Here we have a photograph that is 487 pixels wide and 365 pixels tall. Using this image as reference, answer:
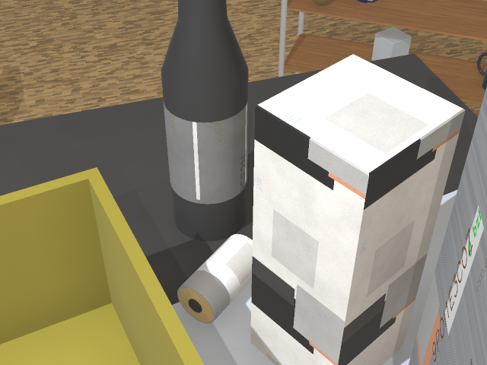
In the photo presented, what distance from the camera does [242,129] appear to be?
19.14 inches

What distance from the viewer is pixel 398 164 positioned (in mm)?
313

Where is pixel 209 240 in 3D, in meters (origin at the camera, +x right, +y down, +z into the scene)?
(-0.027, 0.046, 0.539)

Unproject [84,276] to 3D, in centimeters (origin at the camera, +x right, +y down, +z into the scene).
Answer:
(-10.6, 6.3, 46.0)

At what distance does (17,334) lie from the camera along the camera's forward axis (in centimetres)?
46.4

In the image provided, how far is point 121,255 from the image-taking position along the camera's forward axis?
38.5 centimetres

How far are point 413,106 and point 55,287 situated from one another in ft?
0.856

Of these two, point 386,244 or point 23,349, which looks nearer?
point 386,244

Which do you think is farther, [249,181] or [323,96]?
[249,181]

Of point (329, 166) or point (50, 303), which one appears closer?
point (329, 166)

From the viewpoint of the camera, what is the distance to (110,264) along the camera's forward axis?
1.425 feet

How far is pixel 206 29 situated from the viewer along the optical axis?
0.434 m

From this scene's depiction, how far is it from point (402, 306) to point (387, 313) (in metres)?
0.018

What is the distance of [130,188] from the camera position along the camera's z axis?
586 millimetres

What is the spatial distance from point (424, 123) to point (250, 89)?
0.391 meters

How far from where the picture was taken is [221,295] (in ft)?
1.520

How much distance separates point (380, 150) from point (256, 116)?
0.066 meters
